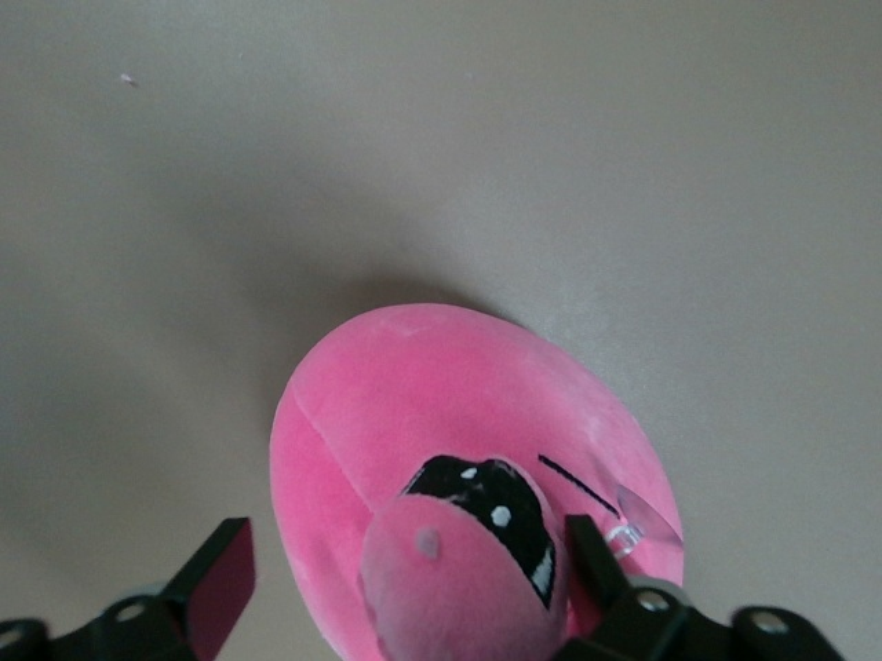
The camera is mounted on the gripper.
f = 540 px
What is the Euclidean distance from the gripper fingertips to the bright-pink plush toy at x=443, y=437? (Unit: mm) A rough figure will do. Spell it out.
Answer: Thirty millimetres
